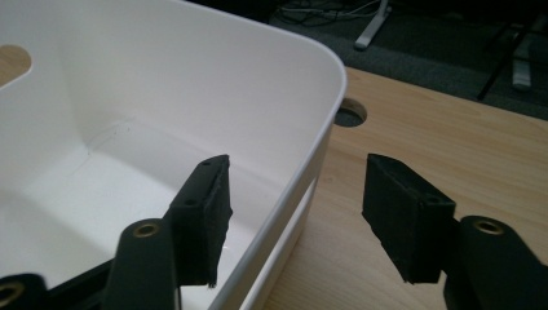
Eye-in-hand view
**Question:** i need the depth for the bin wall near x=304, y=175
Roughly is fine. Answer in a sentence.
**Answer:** The bin wall near x=304, y=175 is at a depth of 11cm.

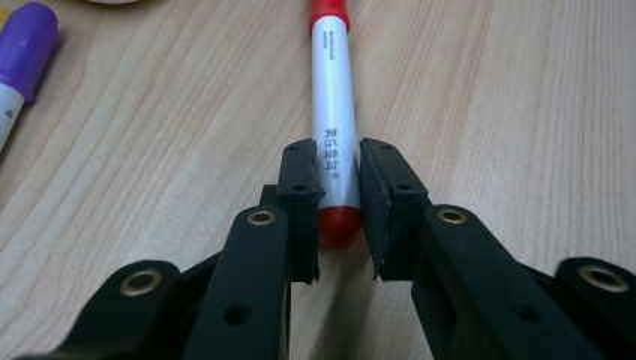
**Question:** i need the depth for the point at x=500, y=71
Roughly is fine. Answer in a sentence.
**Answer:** The point at x=500, y=71 is at a depth of 13cm.

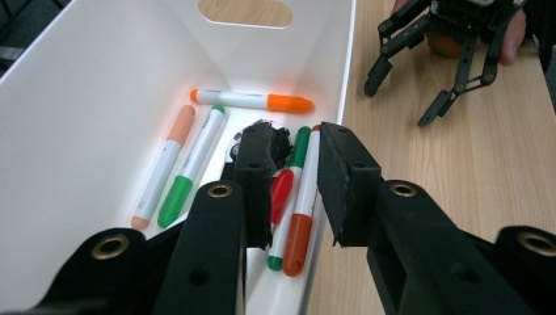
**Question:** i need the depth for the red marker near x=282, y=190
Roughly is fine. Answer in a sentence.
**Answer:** The red marker near x=282, y=190 is at a depth of 24cm.

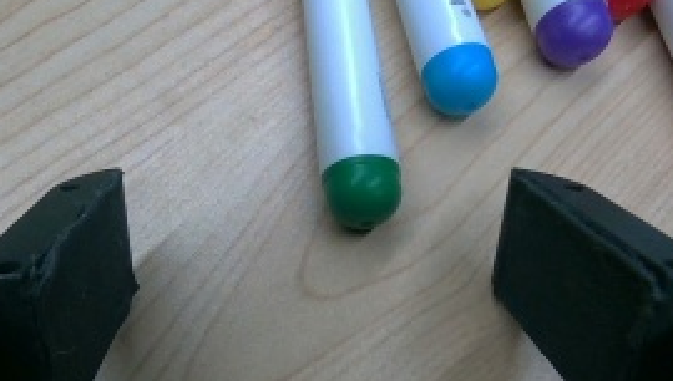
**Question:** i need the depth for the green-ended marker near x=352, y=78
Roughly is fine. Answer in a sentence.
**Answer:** The green-ended marker near x=352, y=78 is at a depth of 11cm.

